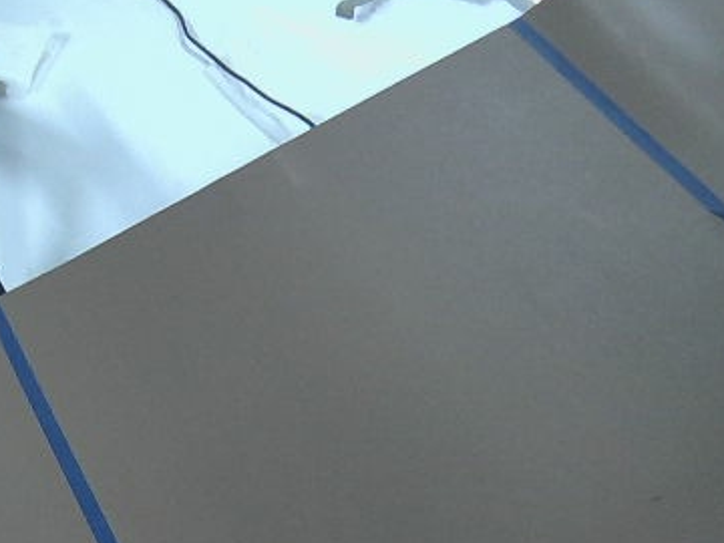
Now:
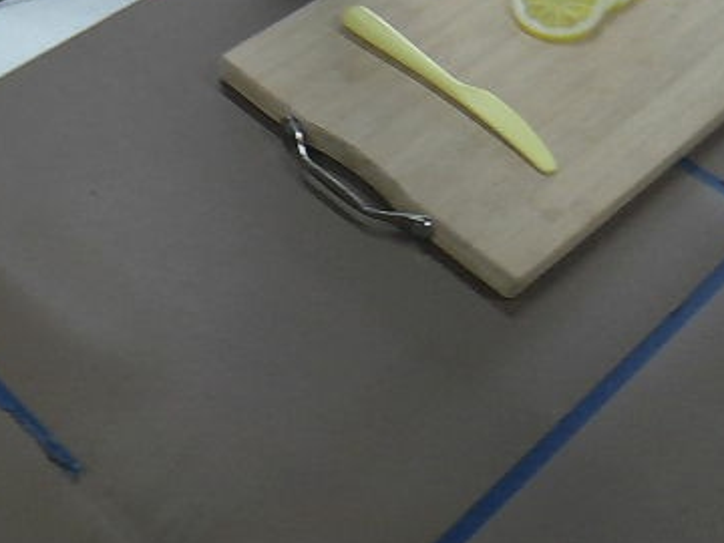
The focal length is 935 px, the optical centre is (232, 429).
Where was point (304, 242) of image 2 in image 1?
out of view
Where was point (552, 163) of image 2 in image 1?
out of view
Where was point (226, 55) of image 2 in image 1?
out of view
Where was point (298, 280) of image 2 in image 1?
out of view
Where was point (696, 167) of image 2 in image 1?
out of view
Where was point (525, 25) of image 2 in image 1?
out of view
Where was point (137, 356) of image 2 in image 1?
out of view
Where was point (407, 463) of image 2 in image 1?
out of view
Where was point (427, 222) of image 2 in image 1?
out of view
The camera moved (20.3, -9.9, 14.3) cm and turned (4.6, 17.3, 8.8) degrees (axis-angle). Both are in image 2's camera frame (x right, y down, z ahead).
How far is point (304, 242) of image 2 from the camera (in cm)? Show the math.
In image 1: out of view, so can't triangulate
Depth by eye ≈ 52.9 cm
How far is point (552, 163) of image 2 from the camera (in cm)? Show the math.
In image 1: out of view, so can't triangulate
Depth by eye ≈ 54.4 cm
